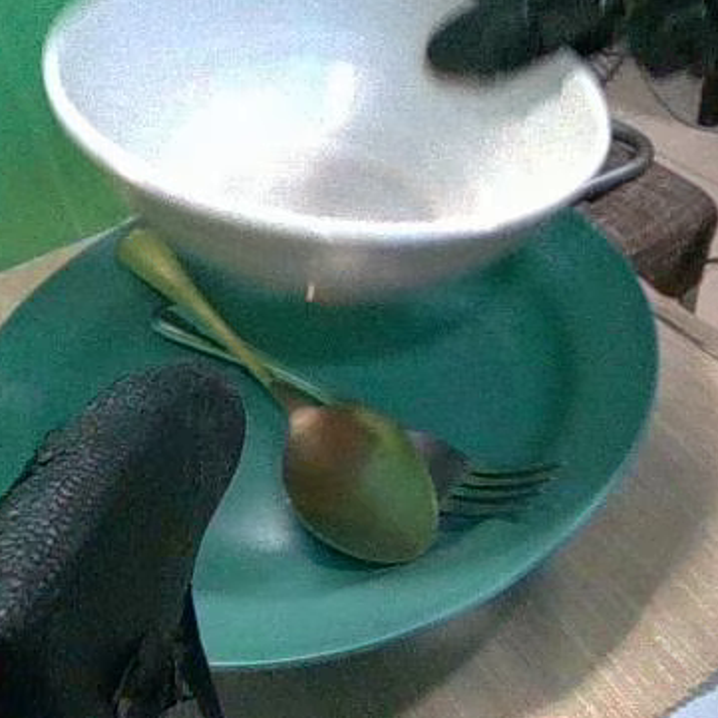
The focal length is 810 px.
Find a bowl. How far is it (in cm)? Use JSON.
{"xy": [267, 114], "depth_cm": 30.9}
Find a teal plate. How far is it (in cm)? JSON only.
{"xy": [524, 359], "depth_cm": 27.9}
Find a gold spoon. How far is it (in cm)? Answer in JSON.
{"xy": [357, 474], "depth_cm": 23.8}
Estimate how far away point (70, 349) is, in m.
0.289
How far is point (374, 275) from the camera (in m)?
0.213
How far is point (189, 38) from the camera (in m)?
0.290
